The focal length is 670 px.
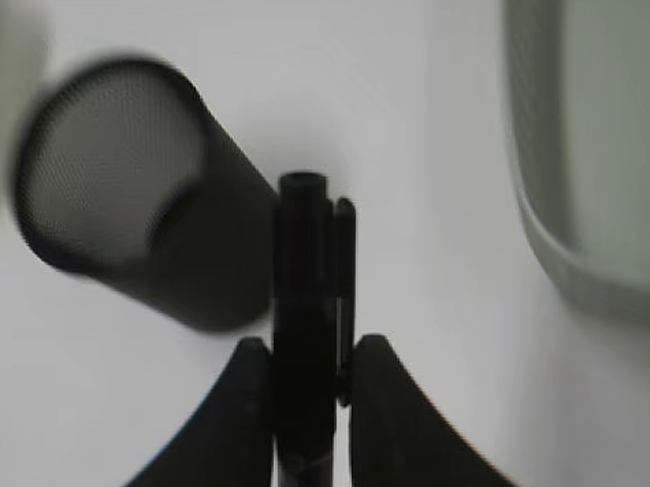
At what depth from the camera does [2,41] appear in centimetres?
41.0

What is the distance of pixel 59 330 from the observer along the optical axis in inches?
13.40

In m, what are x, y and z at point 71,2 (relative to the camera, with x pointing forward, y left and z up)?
(0.403, 0.151, 0.144)

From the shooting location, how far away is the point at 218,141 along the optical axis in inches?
9.35

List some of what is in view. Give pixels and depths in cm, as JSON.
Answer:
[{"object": "pen holder", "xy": [115, 167], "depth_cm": 27.9}]

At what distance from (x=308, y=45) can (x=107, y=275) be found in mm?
175

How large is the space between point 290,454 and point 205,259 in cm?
14.9

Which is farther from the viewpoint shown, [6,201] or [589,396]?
[6,201]

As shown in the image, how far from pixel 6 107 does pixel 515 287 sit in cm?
30.3

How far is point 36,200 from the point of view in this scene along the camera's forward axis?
243 mm

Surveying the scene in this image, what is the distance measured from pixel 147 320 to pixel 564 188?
0.204 m

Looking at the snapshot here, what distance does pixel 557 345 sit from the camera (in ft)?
0.910

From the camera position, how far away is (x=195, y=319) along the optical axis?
30.0 centimetres

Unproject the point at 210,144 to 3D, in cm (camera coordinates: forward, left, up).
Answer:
(22.9, 3.9, 3.4)

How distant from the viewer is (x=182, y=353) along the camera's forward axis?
0.320 m

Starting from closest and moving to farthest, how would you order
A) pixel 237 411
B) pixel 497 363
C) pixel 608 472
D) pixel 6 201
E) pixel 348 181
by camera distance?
pixel 237 411 < pixel 608 472 < pixel 497 363 < pixel 348 181 < pixel 6 201

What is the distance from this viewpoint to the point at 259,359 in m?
0.106

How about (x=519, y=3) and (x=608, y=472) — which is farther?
(x=519, y=3)
